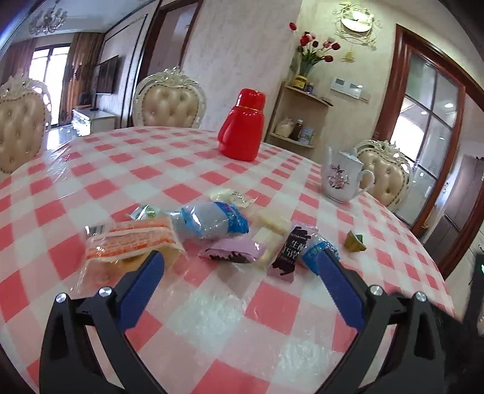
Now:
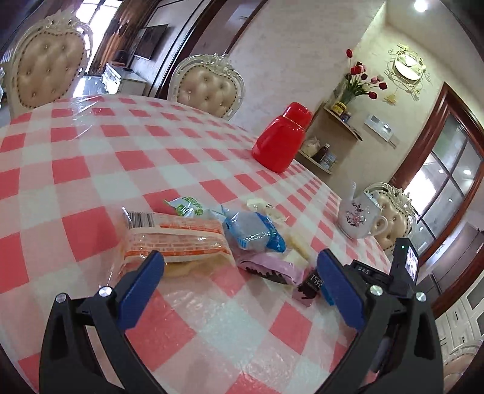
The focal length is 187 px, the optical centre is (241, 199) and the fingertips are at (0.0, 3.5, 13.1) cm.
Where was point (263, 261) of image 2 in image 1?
[225, 245]
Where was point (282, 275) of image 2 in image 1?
[241, 255]
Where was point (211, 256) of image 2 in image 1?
[157, 248]
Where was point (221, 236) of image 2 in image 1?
[165, 229]
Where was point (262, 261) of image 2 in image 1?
[223, 245]
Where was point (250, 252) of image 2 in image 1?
[213, 240]
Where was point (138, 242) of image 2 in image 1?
[92, 248]
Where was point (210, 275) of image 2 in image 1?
[171, 268]
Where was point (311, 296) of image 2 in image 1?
[289, 271]
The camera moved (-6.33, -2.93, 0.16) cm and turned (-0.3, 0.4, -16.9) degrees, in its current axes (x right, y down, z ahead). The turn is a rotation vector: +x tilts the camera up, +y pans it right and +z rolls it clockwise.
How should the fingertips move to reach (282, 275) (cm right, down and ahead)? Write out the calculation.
In image 1: (241, 255)
Lens distortion: small
Corrected for the turn = (241, 255) rotated by (0.3, -0.4, 16.9) degrees = (224, 251)
Shift in x = 224 - 282 = -58 px
Pixels from centre = 224 - 241 = -17 px
Depth = (focal length * move right - pixels from centre * move ahead) / shift = (187 * (-6.33) - (-17) * 0.16) / (-58) = (-1183.71 - (-2.72)) / (-58) = -1180.99 / (-58) = 20.4 cm
Right of the camera ~ 4.8 cm
Down from the camera ~ 8.9 cm
Offset = (right, down, depth) - fingertips = (4.8, 8.9, 20.4) - (0.0, 3.5, 13.1) = (4.8, 5.4, 7.3) cm
Would closing now pinch that exact spot? no
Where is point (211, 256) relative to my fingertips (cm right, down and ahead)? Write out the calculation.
In image 1: (157, 248)
Lens distortion: too large to triangulate
Depth by eye ~ 15.4 cm
Right of the camera = (x - centre x) * depth / focal length = (211 - 241) * 15.4 / 187 = -2.5 cm
Down from the camera = (y - centre y) * depth / focal length = (256 - 199) * 15.4 / 187 = 4.7 cm
Offset = (right, down, depth) - fingertips = (-2.5, 4.7, 15.4) - (0.0, 3.5, 13.1) = (-2.5, 1.2, 2.3) cm
Would closing now pinch that exact spot? no
